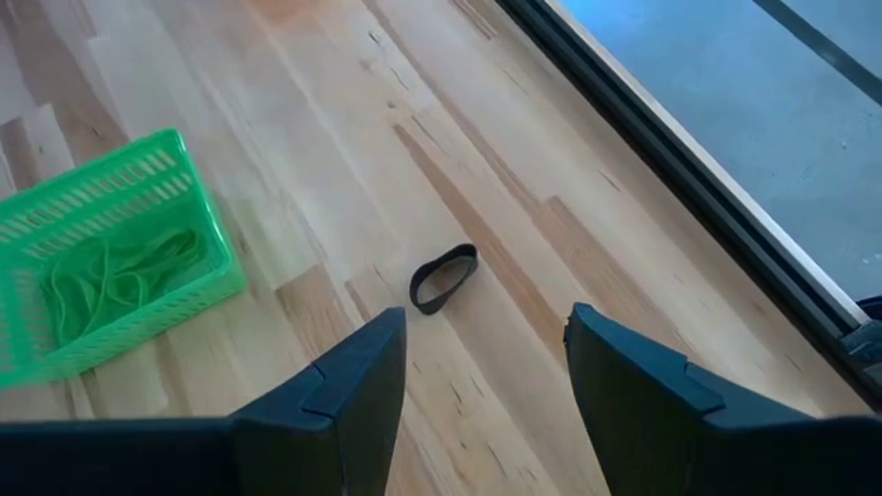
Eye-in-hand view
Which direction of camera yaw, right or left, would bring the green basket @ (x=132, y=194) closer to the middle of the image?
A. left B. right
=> A
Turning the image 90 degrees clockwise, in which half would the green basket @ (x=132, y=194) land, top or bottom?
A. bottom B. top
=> B
